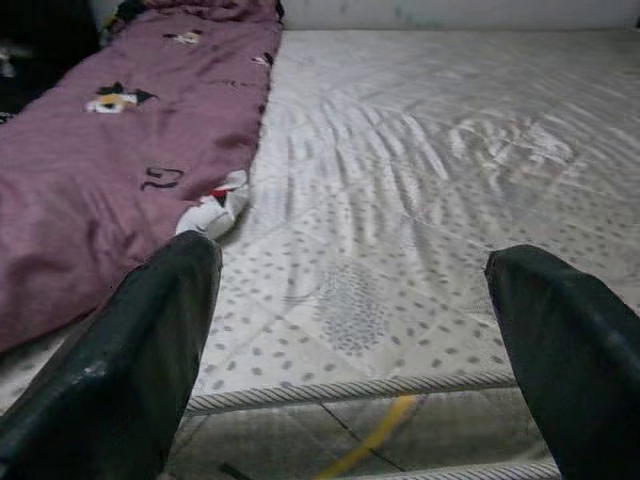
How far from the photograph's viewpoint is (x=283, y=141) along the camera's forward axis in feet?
2.112

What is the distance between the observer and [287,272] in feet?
1.288

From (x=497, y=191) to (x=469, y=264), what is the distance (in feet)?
0.540

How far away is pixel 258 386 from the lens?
11.57 inches

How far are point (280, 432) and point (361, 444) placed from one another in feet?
0.190

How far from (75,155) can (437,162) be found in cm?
50.3

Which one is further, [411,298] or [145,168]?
[145,168]

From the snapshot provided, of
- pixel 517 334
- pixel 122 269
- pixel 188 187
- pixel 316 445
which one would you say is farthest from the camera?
pixel 188 187

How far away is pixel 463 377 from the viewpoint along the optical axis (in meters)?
0.302

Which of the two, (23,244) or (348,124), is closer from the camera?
(23,244)

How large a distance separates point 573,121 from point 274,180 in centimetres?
55.8

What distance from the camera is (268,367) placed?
30.6 cm

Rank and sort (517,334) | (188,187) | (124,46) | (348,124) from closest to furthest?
(517,334)
(188,187)
(348,124)
(124,46)

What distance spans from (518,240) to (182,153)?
0.430 metres

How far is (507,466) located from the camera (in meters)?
0.306

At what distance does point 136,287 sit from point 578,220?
519 millimetres

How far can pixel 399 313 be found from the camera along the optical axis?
35.1 cm

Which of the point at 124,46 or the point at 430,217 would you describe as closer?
the point at 430,217

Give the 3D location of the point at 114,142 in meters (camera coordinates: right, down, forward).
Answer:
(-0.298, -0.132, 0.589)

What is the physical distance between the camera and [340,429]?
0.932 feet

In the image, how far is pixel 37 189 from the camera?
0.346m

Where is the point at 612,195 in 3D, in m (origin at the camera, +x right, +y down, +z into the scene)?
(0.372, -0.049, 0.516)

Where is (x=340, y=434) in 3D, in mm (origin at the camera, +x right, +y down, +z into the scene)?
(14, 141, 284)
